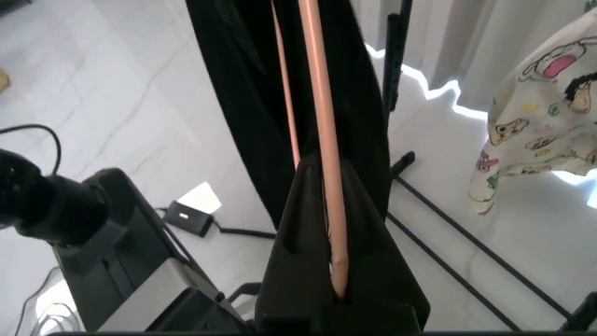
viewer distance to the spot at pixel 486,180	48.1 centimeters.
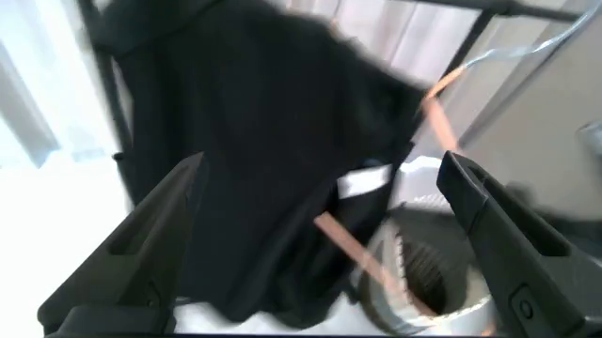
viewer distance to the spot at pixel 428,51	123.2 centimeters.
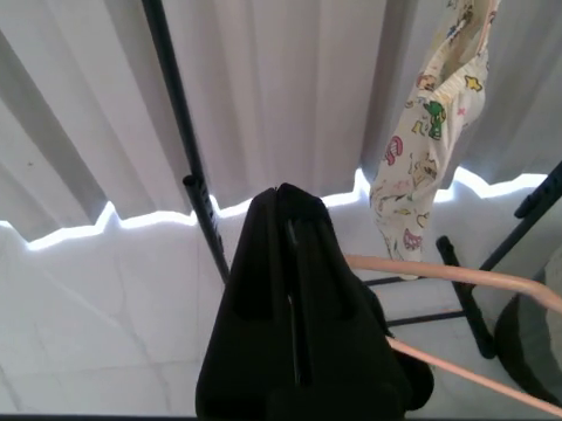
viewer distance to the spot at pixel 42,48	91.7 centimeters.
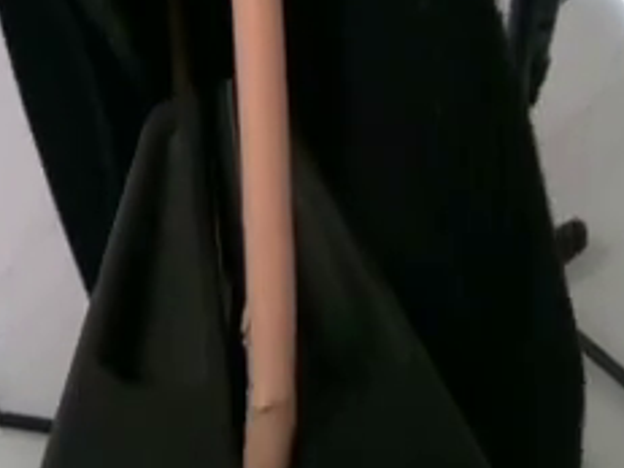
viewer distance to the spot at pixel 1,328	125.6 centimeters.
